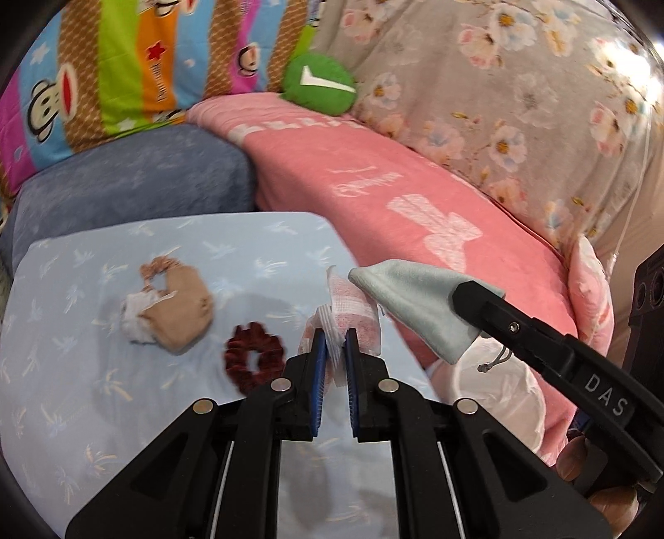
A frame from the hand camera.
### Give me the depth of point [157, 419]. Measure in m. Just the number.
0.181

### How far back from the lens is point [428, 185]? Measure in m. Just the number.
0.718

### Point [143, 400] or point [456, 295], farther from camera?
point [143, 400]

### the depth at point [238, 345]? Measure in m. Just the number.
0.254

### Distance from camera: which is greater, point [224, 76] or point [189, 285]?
point [224, 76]

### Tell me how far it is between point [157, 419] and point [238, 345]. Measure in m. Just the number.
0.130

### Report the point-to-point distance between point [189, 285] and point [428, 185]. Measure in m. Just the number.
0.695

